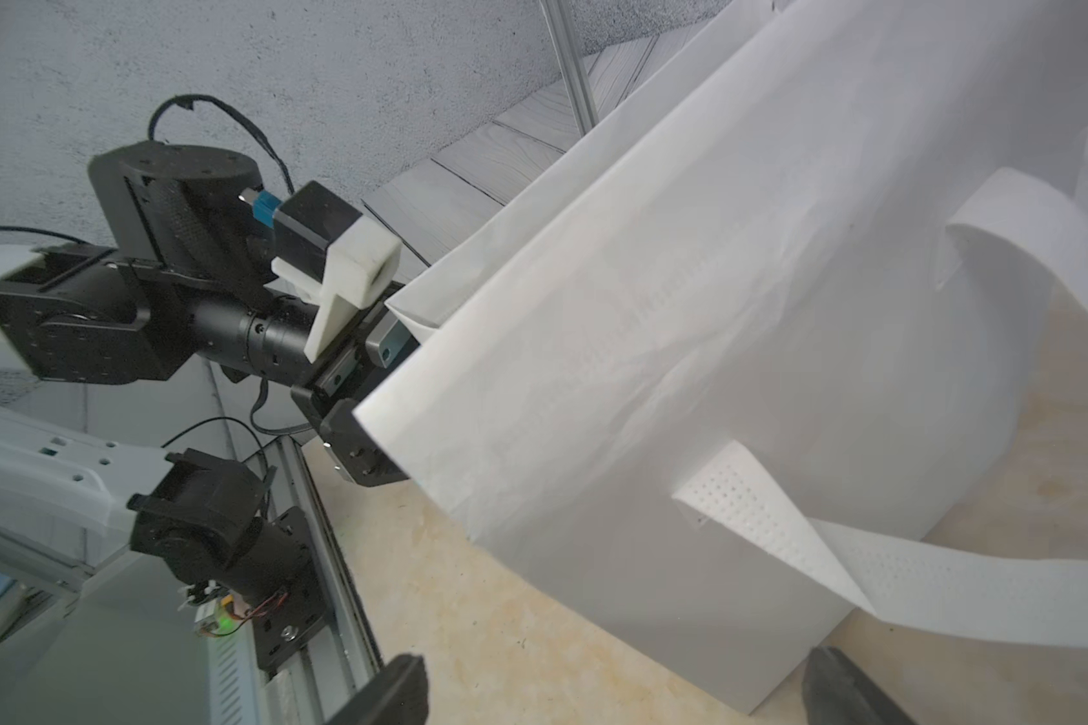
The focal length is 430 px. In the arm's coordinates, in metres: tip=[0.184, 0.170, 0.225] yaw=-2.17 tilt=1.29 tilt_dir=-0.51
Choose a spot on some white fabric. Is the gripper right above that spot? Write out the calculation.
White fabric: pixel (741, 288)
Spot straight below the gripper: below the image
Gap right in the image ~ 0.045 m
Gap up in the image ~ 0.062 m
Image right, in the arm's axes = (cos(yaw), sin(yaw)) = (cos(-2.17), sin(-2.17)) = (-0.564, -0.826)
Image up, in the arm's axes = (-sin(yaw), cos(yaw)) = (0.826, -0.564)
Move = gap right * image right + gap up * image up = 0.045 * (-0.564, -0.826) + 0.062 * (0.826, -0.564) = (0.026, -0.072) m
Target = tip + move = (0.184, 0.170) + (0.026, -0.072) = (0.210, 0.098) m
Length of the move = sqrt(0.026**2 + (-0.072)**2) = 0.077 m
Lined up (within 0.02 m)? 0.077 >= 0.02, so no
